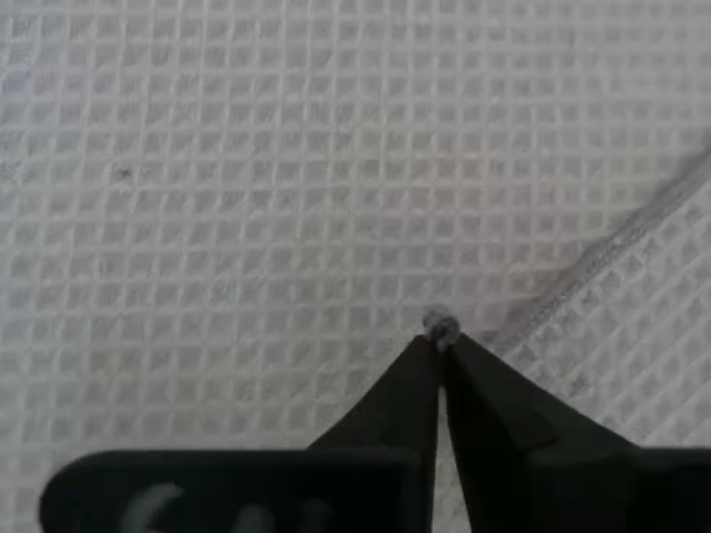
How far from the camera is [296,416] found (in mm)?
117

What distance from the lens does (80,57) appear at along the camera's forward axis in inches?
5.03

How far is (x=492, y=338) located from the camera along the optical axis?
0.394 ft

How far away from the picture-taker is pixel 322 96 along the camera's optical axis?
12.8 centimetres

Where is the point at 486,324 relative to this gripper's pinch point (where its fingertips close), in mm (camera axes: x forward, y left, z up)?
(12, -15, 5)

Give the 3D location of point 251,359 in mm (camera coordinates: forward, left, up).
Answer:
(119, 25, -23)

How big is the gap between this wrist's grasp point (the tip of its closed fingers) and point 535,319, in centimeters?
3.1

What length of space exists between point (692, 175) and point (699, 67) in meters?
0.033

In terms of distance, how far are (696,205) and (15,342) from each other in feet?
0.586

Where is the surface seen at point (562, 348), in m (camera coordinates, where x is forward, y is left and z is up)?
(0.119, -0.053, -0.021)

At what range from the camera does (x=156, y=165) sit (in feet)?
0.409

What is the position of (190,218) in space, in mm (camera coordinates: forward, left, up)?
(123, 41, 12)

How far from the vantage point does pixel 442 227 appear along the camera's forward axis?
124 mm

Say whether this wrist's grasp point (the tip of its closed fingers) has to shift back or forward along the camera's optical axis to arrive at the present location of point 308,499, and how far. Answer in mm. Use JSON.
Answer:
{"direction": "back", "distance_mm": 73}

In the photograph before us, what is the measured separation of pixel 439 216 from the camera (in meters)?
0.124

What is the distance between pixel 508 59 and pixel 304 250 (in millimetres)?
77

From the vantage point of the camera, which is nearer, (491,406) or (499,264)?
(491,406)

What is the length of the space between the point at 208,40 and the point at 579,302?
0.119m

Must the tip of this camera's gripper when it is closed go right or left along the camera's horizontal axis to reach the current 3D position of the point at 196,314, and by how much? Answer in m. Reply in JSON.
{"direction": "left", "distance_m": 0.057}

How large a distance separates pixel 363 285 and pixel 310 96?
2.03 inches

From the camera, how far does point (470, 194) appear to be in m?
0.125

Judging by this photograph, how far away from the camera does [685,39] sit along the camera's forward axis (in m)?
0.131

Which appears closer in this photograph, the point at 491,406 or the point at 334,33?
the point at 491,406

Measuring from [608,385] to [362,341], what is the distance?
0.065 m
